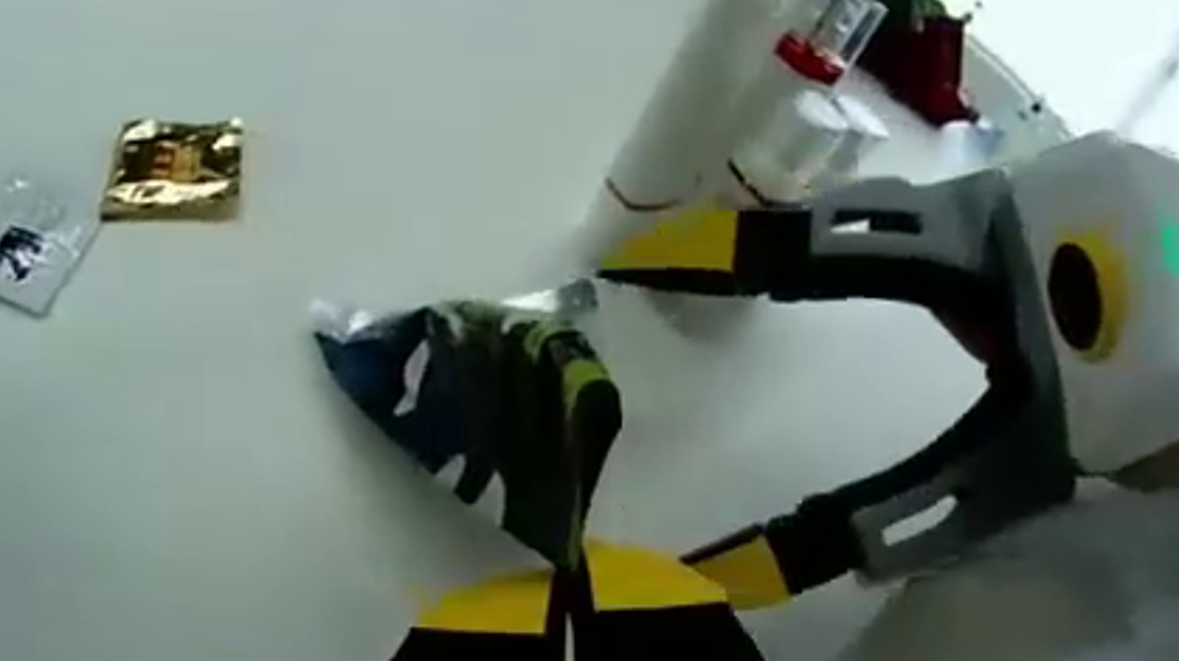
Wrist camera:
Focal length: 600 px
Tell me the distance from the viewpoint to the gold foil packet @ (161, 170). About 227 millimeters.
